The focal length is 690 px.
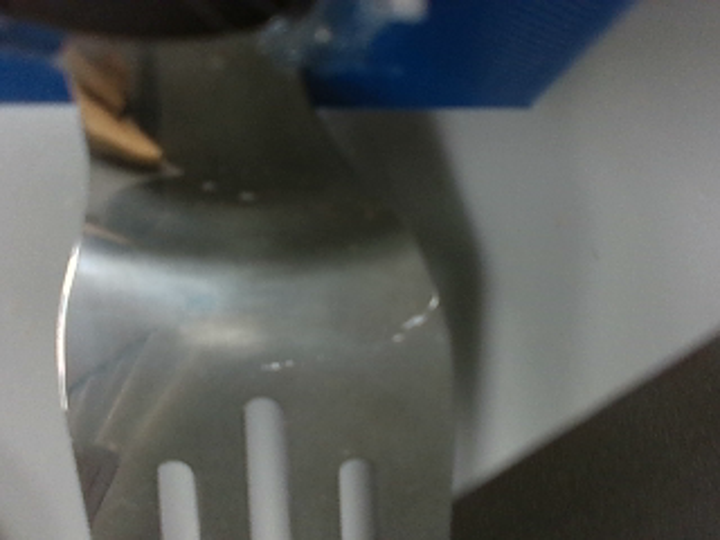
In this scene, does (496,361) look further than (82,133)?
Yes

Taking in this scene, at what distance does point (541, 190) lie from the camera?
9.1 cm

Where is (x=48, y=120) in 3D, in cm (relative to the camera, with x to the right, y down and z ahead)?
(-3.6, -1.7, 7.8)

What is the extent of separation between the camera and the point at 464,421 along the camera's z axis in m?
0.105

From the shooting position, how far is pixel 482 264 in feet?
0.311

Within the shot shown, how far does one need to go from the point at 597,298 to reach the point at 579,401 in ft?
0.058

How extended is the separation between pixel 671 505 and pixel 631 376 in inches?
7.76

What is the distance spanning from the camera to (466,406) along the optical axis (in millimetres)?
104

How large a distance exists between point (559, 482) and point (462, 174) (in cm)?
25.2

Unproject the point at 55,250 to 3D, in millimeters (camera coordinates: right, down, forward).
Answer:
(-40, -2, 89)

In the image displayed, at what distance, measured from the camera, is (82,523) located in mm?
108

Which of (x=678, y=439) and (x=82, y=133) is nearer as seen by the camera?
(x=82, y=133)

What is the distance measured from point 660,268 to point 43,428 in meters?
0.091

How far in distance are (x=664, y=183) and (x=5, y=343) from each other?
0.091m

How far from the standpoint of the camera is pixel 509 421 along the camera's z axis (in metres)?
0.106

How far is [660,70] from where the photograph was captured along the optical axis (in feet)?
0.280

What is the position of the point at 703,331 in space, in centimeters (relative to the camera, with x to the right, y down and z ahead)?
(4.8, 0.9, 10.1)

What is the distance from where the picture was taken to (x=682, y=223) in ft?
0.308

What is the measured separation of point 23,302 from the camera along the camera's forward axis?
0.302ft

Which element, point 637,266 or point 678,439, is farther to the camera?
point 678,439

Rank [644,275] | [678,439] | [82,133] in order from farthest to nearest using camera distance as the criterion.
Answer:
1. [678,439]
2. [644,275]
3. [82,133]

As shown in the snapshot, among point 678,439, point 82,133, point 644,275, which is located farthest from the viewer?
point 678,439
